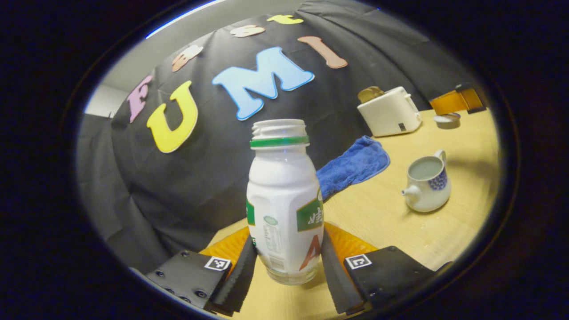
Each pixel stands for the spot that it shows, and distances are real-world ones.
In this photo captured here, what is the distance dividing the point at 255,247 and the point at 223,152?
18.48 inches

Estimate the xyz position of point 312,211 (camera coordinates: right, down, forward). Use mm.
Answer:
(19, 38, 86)

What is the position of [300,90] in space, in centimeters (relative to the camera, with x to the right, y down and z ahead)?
(6.5, -31.7, 48.3)

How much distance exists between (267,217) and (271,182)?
0.090 feet

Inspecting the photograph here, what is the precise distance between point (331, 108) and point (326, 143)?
0.547 feet

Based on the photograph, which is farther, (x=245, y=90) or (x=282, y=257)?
(x=245, y=90)

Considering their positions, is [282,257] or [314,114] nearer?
[282,257]

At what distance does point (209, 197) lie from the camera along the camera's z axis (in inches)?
21.20

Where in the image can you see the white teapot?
(426,182)

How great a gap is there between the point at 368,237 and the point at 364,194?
0.136m

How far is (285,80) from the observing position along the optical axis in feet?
1.531

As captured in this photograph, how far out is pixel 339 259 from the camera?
0.066 meters

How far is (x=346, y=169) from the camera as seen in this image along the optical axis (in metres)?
0.398

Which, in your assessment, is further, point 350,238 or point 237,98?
point 237,98

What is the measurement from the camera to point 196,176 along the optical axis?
0.520m

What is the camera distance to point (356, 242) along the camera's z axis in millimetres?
85

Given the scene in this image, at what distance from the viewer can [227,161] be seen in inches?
19.95

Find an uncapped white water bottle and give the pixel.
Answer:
(284,195)

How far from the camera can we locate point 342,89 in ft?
1.622
